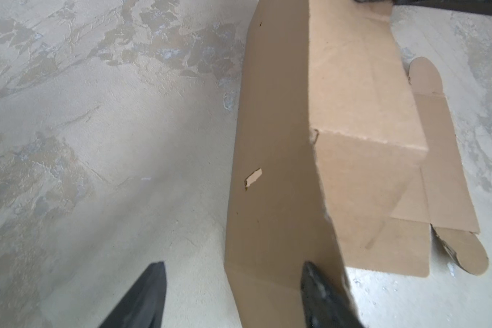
range to the plain brown cardboard box at 332,149 from gripper tips (mm): 62
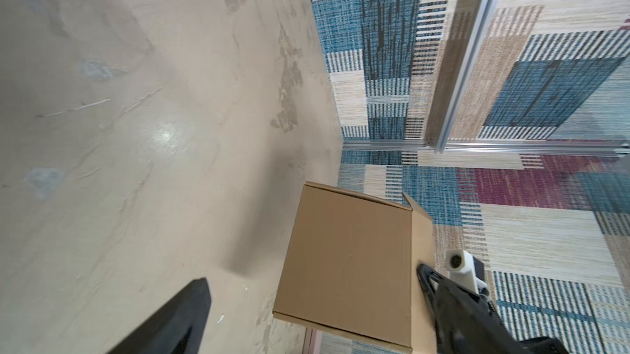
range to the box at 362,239 from gripper tips (mm): 202
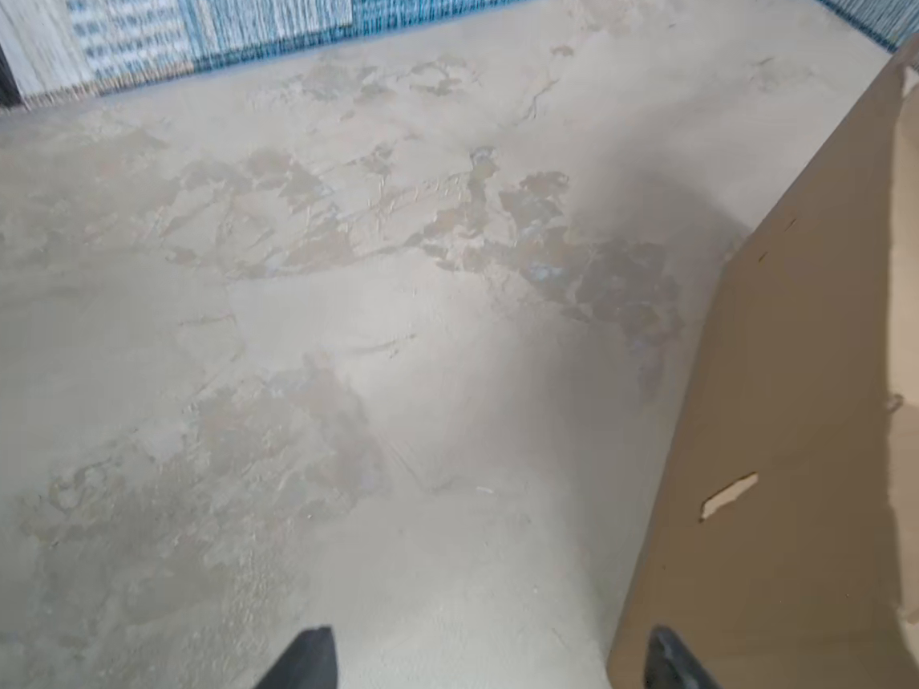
range to the plain brown cardboard box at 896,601 from gripper tips (mm): 86
